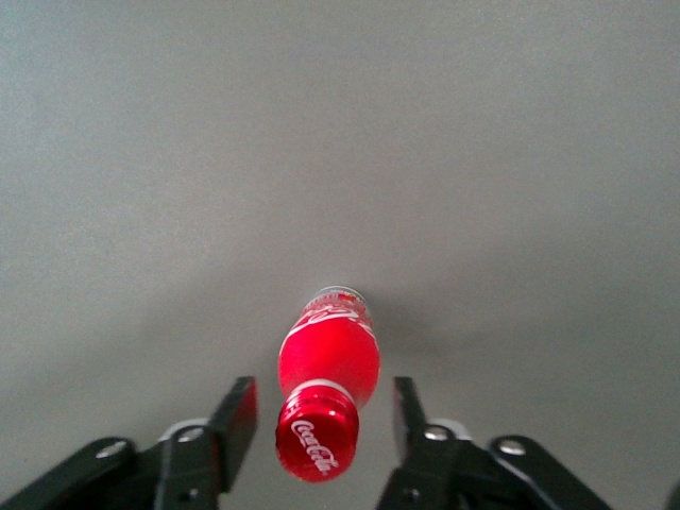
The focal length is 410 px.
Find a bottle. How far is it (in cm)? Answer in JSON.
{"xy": [329, 356], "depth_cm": 16.9}
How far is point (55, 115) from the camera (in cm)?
30.6
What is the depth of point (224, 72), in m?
0.305
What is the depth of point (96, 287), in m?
0.315
